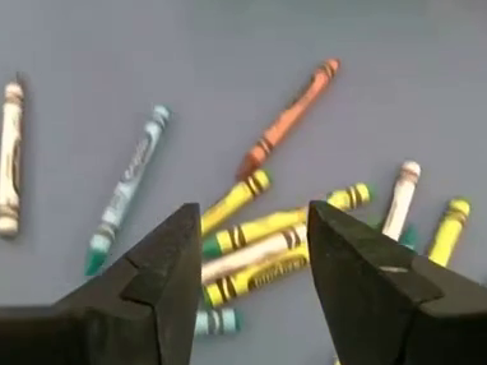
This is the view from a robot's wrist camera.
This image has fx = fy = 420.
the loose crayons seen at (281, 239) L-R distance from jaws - Right: 20 millimetres
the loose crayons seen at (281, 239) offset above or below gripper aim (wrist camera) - Down: 45 millimetres
